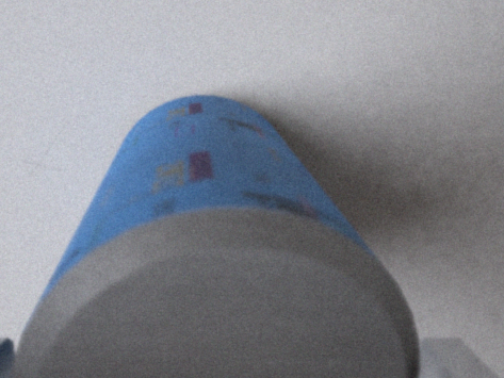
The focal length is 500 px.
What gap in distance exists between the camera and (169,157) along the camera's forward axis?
0.10 metres

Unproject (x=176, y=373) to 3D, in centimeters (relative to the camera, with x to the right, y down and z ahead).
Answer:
(-1.1, 2.7, 7.3)

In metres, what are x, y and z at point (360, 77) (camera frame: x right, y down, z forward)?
(0.041, -0.042, 0.186)

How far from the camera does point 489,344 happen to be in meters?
0.23

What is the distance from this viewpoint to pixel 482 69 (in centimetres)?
19.1

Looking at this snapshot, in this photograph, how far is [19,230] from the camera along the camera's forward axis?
189 mm

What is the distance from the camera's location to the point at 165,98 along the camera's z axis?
7.08 inches

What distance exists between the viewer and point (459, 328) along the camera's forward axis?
22.9 cm

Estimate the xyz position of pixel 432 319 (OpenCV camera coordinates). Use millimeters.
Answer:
(84, 61, 226)

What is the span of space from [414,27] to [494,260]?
11.1 centimetres

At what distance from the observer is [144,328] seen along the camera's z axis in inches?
2.74

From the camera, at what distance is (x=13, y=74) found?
172 mm

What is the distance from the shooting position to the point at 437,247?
21.4cm
